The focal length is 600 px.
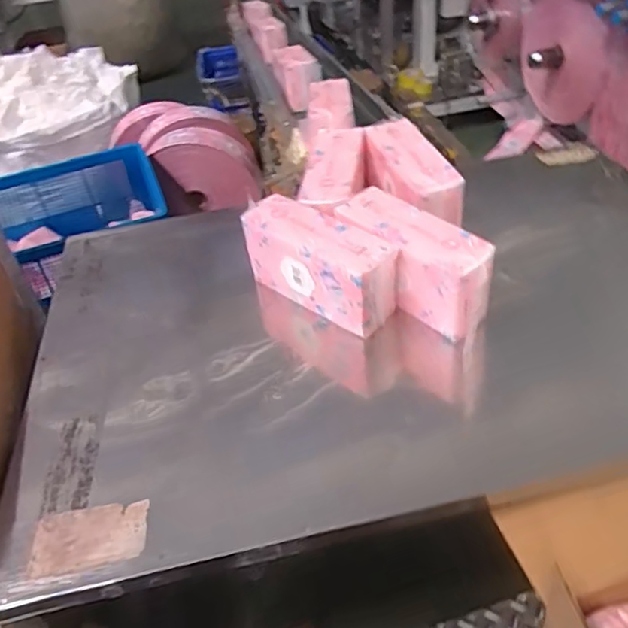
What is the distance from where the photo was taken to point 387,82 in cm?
271.5

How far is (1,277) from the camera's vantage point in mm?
1006

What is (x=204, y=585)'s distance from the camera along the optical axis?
1425 mm

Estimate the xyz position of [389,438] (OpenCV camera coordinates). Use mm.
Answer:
(139, 222, 1112)

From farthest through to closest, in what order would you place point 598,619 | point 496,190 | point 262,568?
1. point 262,568
2. point 496,190
3. point 598,619

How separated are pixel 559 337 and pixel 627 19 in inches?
44.09

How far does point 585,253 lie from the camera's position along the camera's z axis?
112.2 centimetres

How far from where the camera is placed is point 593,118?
1.894m

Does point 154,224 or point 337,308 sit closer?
point 337,308

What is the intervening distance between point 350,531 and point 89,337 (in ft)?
1.724

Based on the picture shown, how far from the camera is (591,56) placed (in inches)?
73.70

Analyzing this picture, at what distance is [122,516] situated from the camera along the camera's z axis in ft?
2.360

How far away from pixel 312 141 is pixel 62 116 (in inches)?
65.35

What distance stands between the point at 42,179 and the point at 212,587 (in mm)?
1370

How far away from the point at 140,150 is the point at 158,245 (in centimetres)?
106.5

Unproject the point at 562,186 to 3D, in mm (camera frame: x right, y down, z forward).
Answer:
(502, -262, 1178)

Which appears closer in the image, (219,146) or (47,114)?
(219,146)

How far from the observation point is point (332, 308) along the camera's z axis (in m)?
0.904

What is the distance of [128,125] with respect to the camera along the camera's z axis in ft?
7.478

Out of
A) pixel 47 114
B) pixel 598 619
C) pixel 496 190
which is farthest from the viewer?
pixel 47 114

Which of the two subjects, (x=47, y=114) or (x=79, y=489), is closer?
(x=79, y=489)

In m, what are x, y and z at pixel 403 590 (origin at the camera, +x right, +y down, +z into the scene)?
(0.193, 0.582, 1.327)

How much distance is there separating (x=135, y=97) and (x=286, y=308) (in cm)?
208.1
